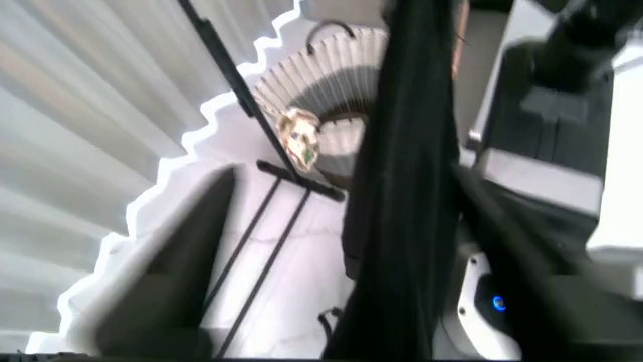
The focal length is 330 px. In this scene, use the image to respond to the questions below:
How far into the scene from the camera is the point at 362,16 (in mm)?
1640

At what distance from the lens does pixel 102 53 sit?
1047mm

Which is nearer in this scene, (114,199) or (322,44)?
(322,44)

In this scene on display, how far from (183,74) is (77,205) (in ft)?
2.08

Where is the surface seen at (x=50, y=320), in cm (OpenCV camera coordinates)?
(-99.8, 50.8, 119.6)

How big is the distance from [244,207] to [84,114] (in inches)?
24.88

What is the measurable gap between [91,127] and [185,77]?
1.342 feet

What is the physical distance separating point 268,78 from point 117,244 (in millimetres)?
965

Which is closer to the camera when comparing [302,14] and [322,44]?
[322,44]

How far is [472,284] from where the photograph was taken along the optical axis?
368mm

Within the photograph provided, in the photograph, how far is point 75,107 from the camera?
104.8 cm

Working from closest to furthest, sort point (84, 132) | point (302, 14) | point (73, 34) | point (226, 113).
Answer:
point (73, 34), point (84, 132), point (226, 113), point (302, 14)

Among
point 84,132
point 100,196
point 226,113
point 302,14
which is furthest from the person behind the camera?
point 302,14

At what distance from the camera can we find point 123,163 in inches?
48.86

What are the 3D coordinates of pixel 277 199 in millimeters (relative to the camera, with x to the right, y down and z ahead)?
(-167, 66, 1306)

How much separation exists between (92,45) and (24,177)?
45.9 centimetres

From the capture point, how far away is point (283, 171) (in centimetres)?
133.3

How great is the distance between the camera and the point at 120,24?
105.0 centimetres

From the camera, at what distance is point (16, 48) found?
2.856ft

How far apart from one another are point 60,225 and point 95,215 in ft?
0.36

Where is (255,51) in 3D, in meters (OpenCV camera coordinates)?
(-0.332, -0.683, 1.689)

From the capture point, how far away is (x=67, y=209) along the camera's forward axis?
112.5 centimetres
